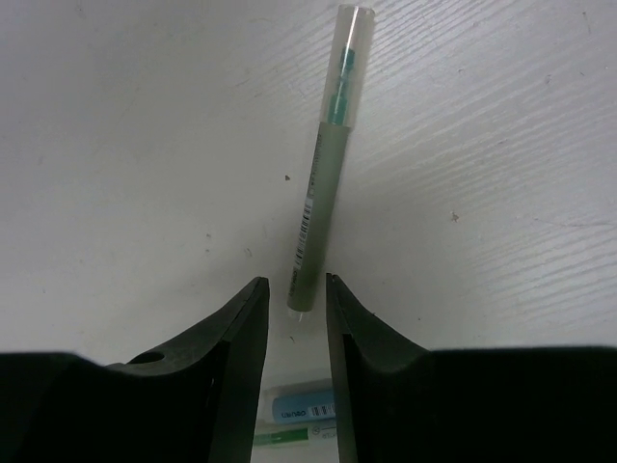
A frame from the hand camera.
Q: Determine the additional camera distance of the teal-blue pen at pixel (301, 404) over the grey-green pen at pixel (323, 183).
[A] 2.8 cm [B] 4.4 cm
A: [A] 2.8 cm
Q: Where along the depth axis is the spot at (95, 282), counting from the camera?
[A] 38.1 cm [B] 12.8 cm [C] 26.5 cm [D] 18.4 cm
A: [D] 18.4 cm
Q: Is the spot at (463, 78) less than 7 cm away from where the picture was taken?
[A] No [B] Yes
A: [A] No
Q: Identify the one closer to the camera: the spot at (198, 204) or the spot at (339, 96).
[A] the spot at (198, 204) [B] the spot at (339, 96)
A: [B] the spot at (339, 96)
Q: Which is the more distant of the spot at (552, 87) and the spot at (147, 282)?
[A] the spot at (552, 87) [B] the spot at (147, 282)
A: [B] the spot at (147, 282)
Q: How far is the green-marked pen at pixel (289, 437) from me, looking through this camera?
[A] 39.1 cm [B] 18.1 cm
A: [B] 18.1 cm
